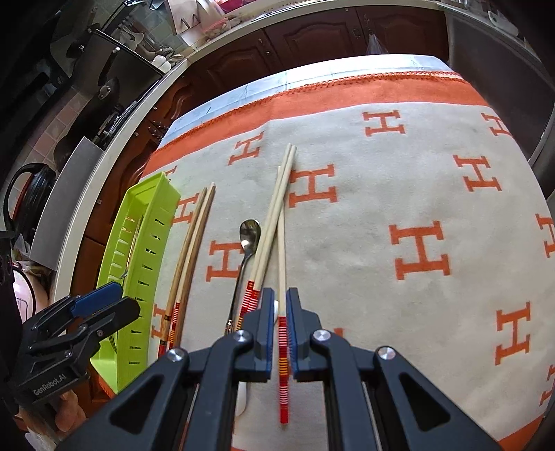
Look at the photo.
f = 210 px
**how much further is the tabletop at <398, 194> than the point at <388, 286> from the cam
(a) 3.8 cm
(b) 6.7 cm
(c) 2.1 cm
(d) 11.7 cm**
(c)

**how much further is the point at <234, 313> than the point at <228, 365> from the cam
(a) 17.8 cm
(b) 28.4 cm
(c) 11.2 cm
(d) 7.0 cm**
(c)

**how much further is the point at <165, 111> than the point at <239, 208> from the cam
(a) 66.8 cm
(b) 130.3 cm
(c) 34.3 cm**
(c)

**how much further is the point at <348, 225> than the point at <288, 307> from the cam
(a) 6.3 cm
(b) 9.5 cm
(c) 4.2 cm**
(a)

